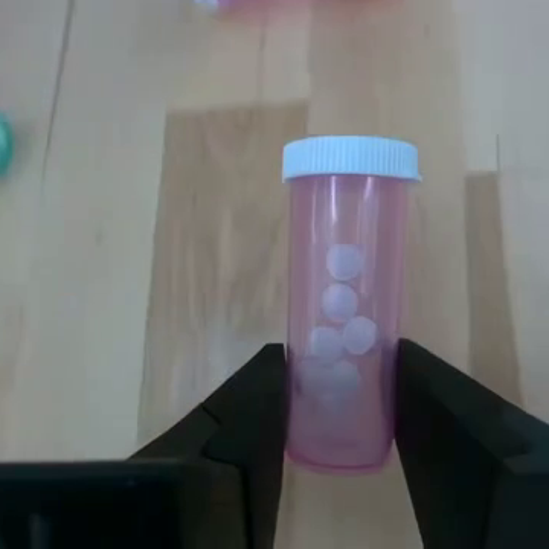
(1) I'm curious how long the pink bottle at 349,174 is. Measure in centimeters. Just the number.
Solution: 6.1
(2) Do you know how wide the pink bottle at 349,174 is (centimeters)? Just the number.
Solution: 2.1
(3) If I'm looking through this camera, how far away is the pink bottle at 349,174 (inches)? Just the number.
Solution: 3.4
